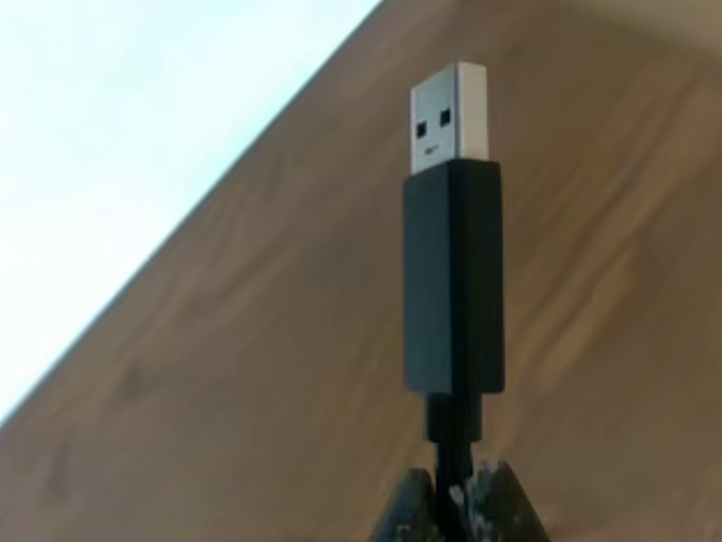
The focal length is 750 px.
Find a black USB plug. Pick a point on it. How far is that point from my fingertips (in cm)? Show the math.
Where the fingertips would meet: pixel (436, 539), depth ≈ 9.5 cm
Black USB plug: pixel (453, 185), depth ≈ 9.2 cm
Forward = object depth - fingertip depth = 9.2 - 9.5 = -0.3 cm
Right of the fingertips ≈ 0.2 cm
Down from the fingertips ≈ -4.4 cm
Total distance = sqrt(forward^2 + right^2 + down^2) = sqrt((-0.3)^2 + 0.2^2 + (-4.4)^2) = 4.4 cm
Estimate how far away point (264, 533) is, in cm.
49.5
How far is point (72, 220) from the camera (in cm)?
57.8
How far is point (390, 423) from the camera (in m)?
0.50
